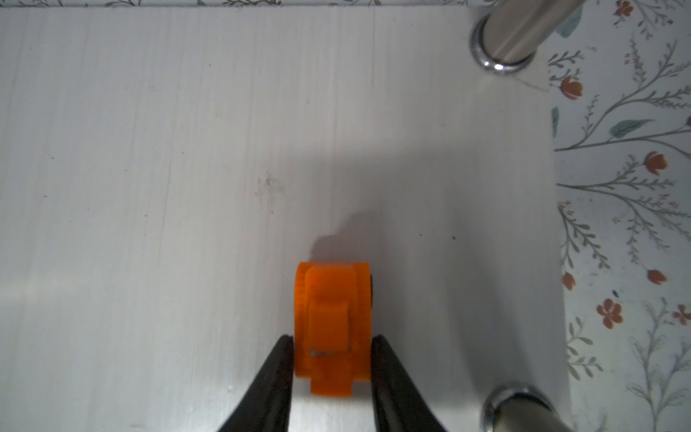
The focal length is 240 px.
Is it the case that the orange toy vehicle @ (x=333, y=318) is closer to the camera than the point at (x=370, y=252)? Reply YES or NO. Answer: YES
How far back from the lens is the point at (x=132, y=178)? Answer: 11.6 centimeters
Please report the distance between the lens and the point at (x=375, y=228). Answer: 10.9 centimeters
Report the depth value at the point at (x=153, y=41). Answer: 12.4 centimeters
What's the depth to the point at (x=190, y=213)? Answer: 11.3 centimeters
Camera distance of the point at (x=523, y=162)? Answer: 10.9 centimeters
What's the camera's distance to the point at (x=173, y=196)? Answer: 11.4 centimeters
